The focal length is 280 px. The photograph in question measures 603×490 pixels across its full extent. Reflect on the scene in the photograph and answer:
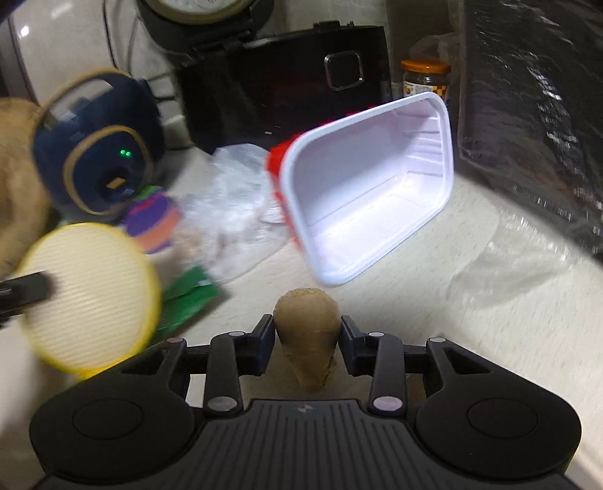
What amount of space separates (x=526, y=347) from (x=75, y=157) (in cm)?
48.0

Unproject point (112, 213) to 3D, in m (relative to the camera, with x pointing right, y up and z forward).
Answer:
(-0.263, 0.057, 0.315)

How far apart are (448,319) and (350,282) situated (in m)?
0.08

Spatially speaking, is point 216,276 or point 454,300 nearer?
point 454,300

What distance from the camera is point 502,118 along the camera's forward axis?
187 millimetres

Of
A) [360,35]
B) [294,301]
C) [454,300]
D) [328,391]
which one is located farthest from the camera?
[360,35]

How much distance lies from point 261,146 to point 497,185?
0.25 metres

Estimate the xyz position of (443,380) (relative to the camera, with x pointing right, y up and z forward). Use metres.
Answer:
(0.036, -0.033, 0.062)

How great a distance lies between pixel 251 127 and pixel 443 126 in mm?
187

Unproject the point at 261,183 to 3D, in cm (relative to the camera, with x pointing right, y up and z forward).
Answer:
(-4.0, 6.6, 25.1)

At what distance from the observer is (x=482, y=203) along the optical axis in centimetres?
25.0

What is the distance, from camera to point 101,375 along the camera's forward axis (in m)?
0.06

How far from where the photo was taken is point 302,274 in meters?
0.23

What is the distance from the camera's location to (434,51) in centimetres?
32.0

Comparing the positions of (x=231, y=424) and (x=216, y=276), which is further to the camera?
(x=216, y=276)

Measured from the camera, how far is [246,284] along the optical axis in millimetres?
235

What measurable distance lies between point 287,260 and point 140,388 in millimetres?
193

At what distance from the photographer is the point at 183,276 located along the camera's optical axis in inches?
8.88

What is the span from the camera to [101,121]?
0.25 metres

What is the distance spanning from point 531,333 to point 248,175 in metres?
0.28

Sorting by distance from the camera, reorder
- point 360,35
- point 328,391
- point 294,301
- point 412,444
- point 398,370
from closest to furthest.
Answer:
point 412,444 < point 398,370 < point 294,301 < point 328,391 < point 360,35

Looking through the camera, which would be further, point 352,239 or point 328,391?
point 352,239

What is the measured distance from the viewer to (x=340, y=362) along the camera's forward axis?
17.4 cm
